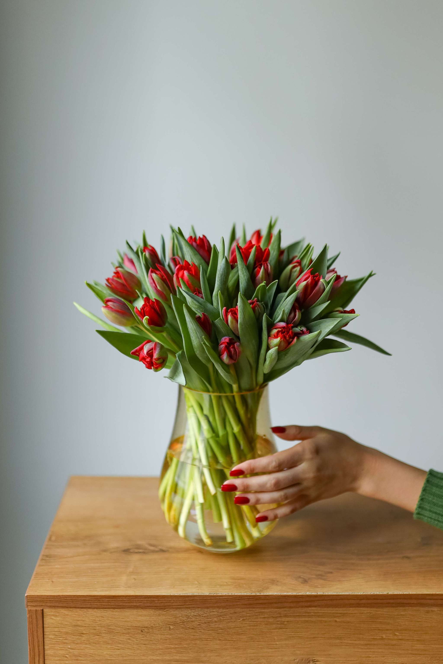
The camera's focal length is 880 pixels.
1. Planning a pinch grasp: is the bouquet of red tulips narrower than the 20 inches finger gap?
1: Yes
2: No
1
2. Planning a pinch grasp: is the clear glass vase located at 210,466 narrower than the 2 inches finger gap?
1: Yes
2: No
2
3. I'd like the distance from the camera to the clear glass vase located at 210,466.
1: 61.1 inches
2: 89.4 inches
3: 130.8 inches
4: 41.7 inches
4
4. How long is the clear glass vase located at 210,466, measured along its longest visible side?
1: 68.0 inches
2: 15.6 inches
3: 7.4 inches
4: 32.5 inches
3
